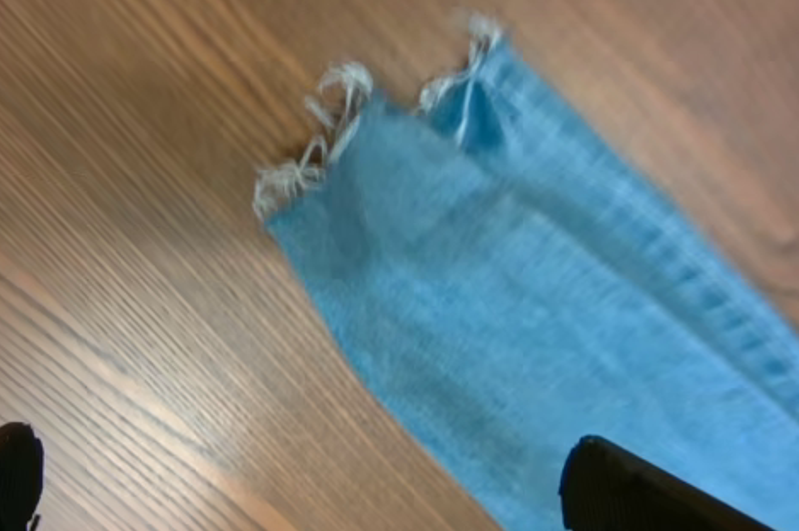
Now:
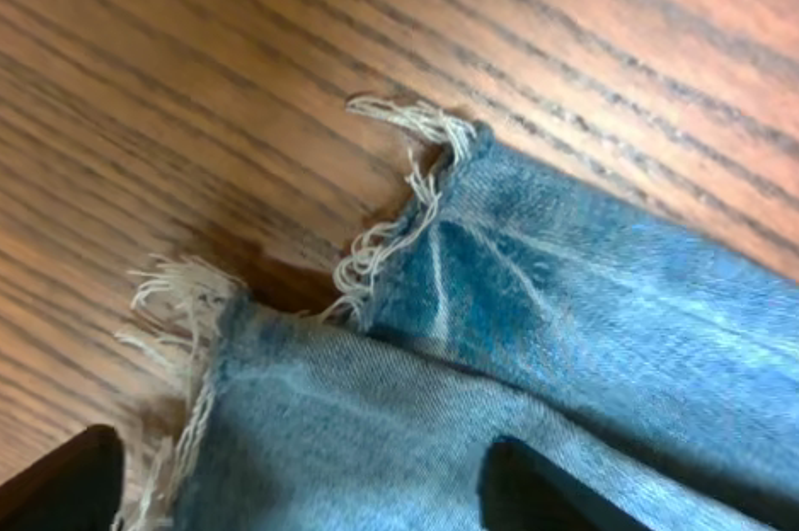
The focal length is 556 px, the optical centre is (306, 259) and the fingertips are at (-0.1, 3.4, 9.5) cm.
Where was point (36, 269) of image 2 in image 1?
[274, 55]
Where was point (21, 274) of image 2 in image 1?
[264, 56]
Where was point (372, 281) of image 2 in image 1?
[437, 100]
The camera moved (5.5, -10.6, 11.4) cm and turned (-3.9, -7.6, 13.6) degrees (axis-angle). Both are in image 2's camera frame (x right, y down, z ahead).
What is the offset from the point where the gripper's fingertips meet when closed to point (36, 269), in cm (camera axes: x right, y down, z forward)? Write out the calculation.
In image 1: (274, 55)
Lens distortion: small
Corrected for the turn = (274, 55) rotated by (3.9, 7.6, -13.6) degrees = (295, 17)
Disparity in x = 295 - 36 = 259 px
Pixels from centre = 295 - 306 = -11 px
Depth = (focal length * move right - pixels from centre * move ahead) / disparity = (556 * 5.5 - (-11) * 11.4) / 259 = (3058 - (-125.4)) / 259 = 3183.4 / 259 = 12.3 cm
Right of the camera = (x - centre x) * depth / focal length = (36 - 306) * 12.3 / 556 = -6.0 cm
Down from the camera = (y - centre y) * depth / focal length = (269 - 259) * 12.3 / 556 = 0.2 cm
Offset = (right, down, depth) - fingertips = (-6.0, 0.2, 12.3) - (-0.1, 3.4, 9.5) = (-5.9, -3.2, 2.8) cm
Between the fingers? no
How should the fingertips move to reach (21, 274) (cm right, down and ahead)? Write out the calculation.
In image 1: (264, 56)
Lens distortion: small
Corrected for the turn = (264, 56) rotated by (3.9, 7.6, -13.6) degrees = (285, 21)
Disparity in x = 285 - 21 = 264 px
Pixels from centre = 285 - 306 = -21 px
Depth = (focal length * move right - pixels from centre * move ahead) / disparity = (556 * 5.5 - (-21) * 11.4) / 264 = (3058 - (-239.4)) / 264 = 3297.4 / 264 = 12.5 cm
Right of the camera = (x - centre x) * depth / focal length = (21 - 306) * 12.5 / 556 = -6.4 cm
Down from the camera = (y - centre y) * depth / focal length = (274 - 259) * 12.5 / 556 = 0.3 cm
Offset = (right, down, depth) - fingertips = (-6.4, 0.3, 12.5) - (-0.1, 3.4, 9.5) = (-6.3, -3.1, 3.0) cm
Between the fingers? no
